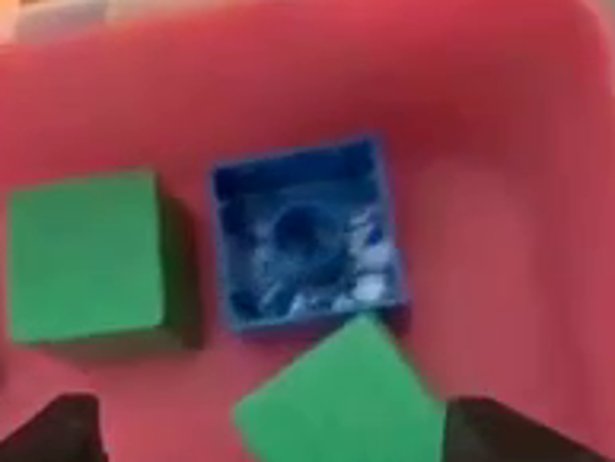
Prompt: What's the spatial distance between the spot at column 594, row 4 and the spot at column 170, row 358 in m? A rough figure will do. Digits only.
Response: 0.10

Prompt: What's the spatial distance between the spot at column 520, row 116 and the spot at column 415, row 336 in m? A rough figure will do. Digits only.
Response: 0.05

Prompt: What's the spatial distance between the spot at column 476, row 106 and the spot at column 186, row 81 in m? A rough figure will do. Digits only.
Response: 0.05

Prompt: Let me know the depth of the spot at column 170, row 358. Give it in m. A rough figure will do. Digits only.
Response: 0.21

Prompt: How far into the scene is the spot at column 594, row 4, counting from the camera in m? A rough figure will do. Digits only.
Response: 0.14

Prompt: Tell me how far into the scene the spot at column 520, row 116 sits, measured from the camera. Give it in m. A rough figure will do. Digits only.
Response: 0.18

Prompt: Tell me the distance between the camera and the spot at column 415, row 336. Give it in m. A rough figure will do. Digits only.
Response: 0.20

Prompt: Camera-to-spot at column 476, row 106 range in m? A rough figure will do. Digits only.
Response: 0.18

